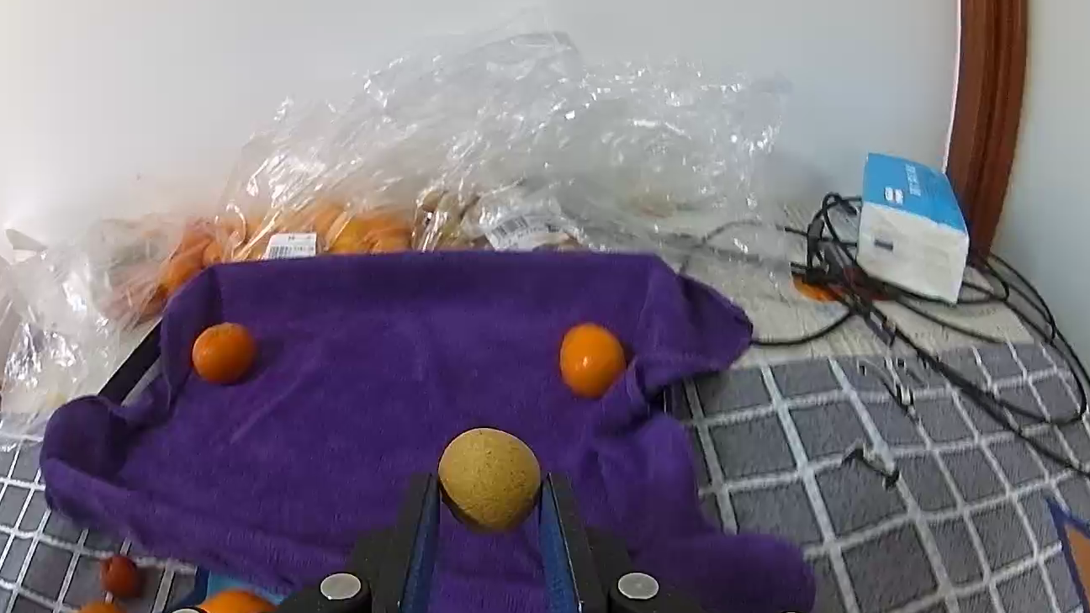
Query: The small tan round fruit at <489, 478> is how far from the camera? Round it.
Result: 11 cm.
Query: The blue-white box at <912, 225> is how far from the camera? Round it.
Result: 26 cm.
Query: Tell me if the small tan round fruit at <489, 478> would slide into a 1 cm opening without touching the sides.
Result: No.
